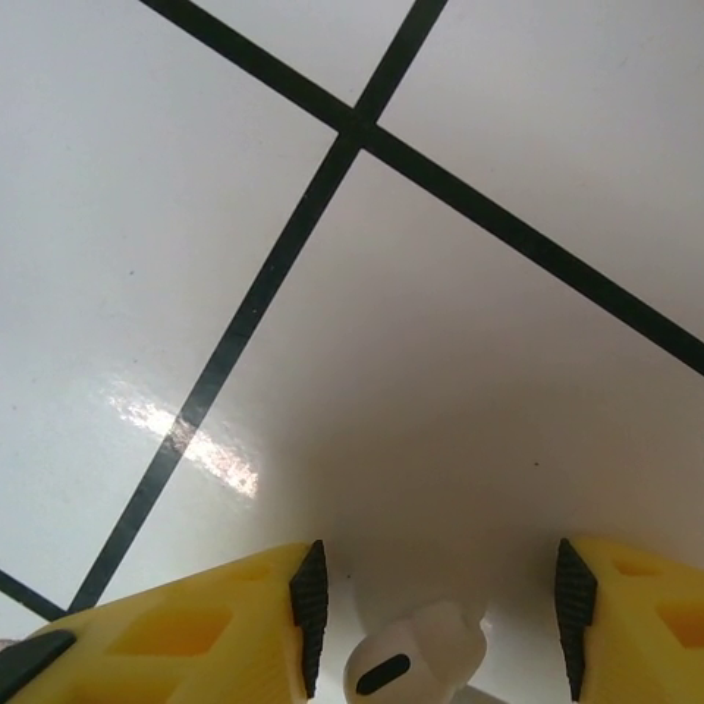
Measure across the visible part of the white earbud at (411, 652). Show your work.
Actual span ≈ 2.1 cm
Endpoints: (352, 652), (486, 652)
Span in pixels = 486 - 352 = 134 px
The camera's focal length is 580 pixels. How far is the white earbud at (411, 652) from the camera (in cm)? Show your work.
Depth = focal length * actual span / span in pixels = 580 * 2.1 / 134 = 9.1 cm
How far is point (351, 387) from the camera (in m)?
0.091
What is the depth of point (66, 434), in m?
0.097
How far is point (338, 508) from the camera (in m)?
0.095
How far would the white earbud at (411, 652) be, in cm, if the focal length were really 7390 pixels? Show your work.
Depth = focal length * actual span / span in pixels = 7390 * 2.1 / 134 = 115.8 cm
